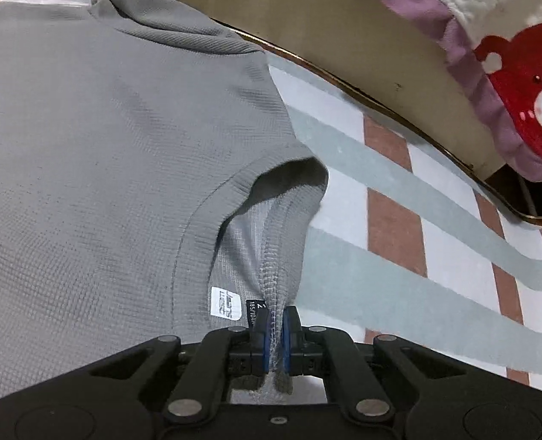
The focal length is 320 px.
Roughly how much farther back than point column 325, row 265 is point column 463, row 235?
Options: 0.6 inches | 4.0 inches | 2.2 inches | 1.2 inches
4.0 inches
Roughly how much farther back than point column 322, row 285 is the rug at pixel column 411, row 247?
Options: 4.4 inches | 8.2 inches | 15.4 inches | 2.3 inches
2.3 inches
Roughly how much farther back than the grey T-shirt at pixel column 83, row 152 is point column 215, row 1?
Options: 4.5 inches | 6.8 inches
6.8 inches
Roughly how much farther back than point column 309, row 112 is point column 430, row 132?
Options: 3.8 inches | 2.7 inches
3.8 inches
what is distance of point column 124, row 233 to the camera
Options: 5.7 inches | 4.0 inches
5.7 inches
